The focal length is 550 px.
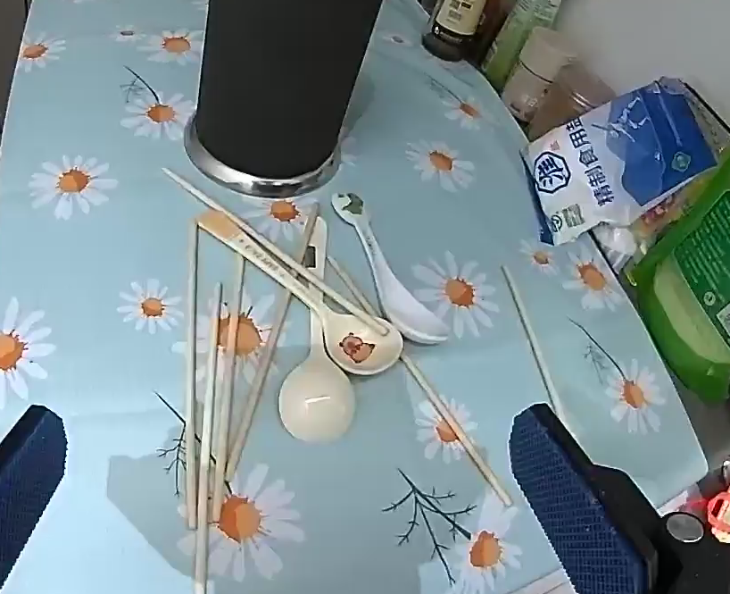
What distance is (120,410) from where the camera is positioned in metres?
0.264

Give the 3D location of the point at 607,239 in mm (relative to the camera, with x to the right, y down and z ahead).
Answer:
(213, -46, 448)

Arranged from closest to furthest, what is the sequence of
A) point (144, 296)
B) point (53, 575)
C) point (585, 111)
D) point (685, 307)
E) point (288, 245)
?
1. point (53, 575)
2. point (144, 296)
3. point (288, 245)
4. point (685, 307)
5. point (585, 111)

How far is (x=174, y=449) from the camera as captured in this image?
263 mm

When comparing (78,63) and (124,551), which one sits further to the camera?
(78,63)

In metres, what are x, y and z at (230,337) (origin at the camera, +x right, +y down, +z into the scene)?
(-0.076, 0.023, 0.307)

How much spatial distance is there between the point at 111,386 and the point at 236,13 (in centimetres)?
22.0

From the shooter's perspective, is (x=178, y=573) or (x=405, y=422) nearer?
(x=178, y=573)

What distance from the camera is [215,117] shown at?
13.56 inches

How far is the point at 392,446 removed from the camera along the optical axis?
301 millimetres

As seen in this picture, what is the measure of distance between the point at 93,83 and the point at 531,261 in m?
0.385

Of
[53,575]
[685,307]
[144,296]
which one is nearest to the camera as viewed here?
[53,575]

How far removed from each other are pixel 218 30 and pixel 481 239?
0.243 m

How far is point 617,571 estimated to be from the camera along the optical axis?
0.073m

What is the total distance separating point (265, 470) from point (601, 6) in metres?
0.516

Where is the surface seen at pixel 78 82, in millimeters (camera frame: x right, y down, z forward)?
(-236, -178, 390)

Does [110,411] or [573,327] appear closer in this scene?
[110,411]

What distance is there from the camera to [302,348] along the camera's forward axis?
0.320 metres

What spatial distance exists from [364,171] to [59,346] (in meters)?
0.259

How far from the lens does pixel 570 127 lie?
447 millimetres

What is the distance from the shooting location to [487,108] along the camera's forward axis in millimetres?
533

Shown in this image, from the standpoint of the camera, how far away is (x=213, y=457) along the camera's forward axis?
267 mm

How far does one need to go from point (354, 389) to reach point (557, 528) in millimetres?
226
